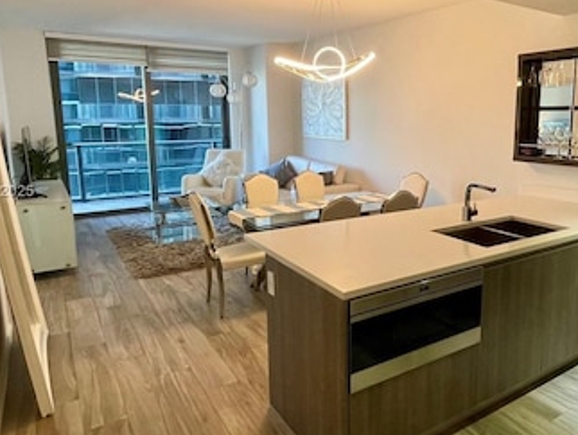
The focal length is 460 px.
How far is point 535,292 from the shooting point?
2292 millimetres

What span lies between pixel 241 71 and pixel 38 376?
6437mm

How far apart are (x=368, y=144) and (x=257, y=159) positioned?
2868 millimetres

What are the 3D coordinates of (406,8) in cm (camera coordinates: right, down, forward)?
(124, -217, 444)

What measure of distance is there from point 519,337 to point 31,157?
6.16 meters

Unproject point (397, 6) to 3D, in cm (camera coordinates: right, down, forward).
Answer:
(113, -215, 439)

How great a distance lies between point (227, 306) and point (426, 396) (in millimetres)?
2279

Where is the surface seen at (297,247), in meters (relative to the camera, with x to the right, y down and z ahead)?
(0.07, 0.14, 2.32)

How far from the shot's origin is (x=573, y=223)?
101 inches

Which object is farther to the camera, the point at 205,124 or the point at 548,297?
the point at 205,124

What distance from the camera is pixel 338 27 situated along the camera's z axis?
5.77m

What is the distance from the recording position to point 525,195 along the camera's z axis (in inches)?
143

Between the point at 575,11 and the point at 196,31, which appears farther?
the point at 196,31

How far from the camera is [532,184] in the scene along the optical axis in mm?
3572

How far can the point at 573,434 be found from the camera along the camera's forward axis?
7.06ft

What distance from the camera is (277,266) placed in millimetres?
2279

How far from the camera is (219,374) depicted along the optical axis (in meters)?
3.03

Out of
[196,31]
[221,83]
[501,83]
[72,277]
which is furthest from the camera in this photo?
[221,83]

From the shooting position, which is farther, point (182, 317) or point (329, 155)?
point (329, 155)

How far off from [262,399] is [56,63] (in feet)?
20.9

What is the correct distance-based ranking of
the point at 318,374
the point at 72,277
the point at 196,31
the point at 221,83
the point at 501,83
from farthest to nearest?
the point at 221,83 → the point at 196,31 → the point at 72,277 → the point at 501,83 → the point at 318,374

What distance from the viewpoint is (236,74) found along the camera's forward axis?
8179 mm

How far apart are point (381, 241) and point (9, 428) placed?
212 cm
